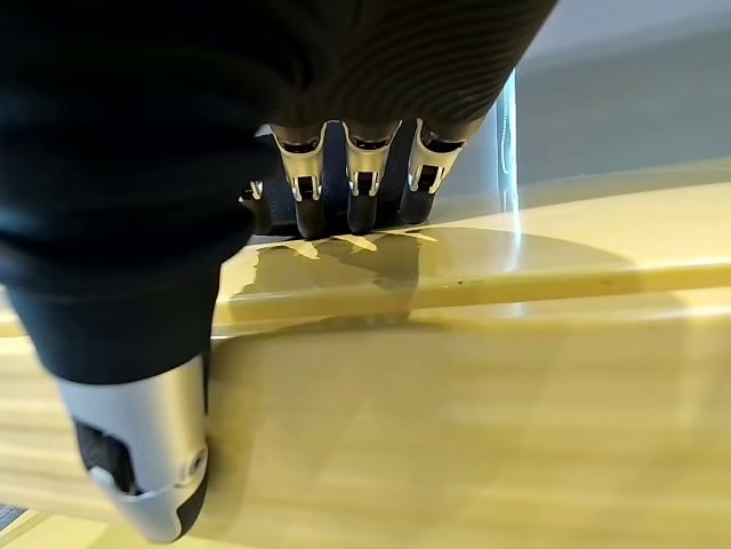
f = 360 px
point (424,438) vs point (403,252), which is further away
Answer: point (403,252)
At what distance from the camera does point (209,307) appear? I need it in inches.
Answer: 2.6
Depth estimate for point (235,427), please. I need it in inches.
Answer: 3.1
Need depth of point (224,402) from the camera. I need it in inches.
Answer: 3.1
